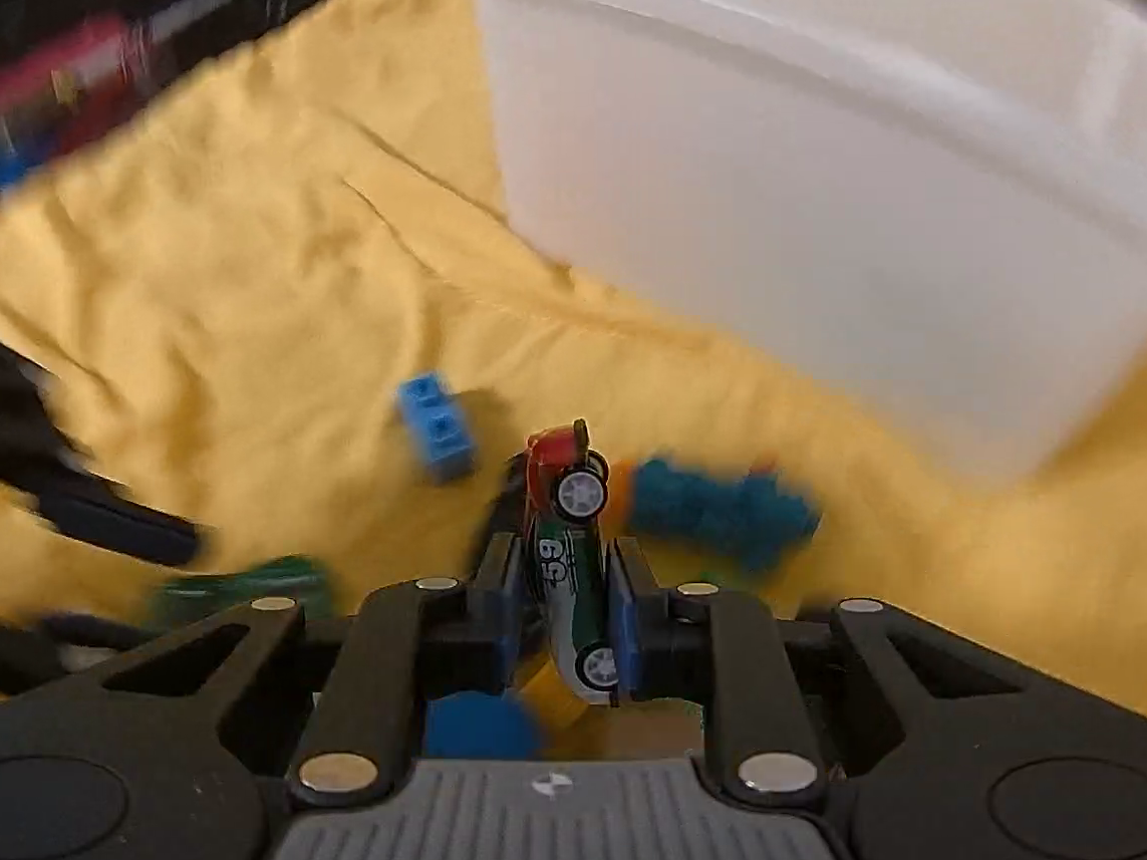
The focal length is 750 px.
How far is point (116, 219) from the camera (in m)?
0.328
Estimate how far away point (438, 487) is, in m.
0.243
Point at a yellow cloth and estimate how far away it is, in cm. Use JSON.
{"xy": [229, 282], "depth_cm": 29.6}
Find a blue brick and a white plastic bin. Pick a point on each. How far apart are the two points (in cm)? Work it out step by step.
Blue brick: pixel (435, 422), depth ≈ 23.7 cm
White plastic bin: pixel (859, 132), depth ≈ 17.8 cm
Gap in the image plane ≈ 14.2 cm
Depth gap = 23.7 - 17.8 = 5.9 cm
Straight-line distance = √(gap in the image plane² + depth gap²) = √(14.2² + 5.9²) = 15.4 cm
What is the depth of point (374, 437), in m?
0.254
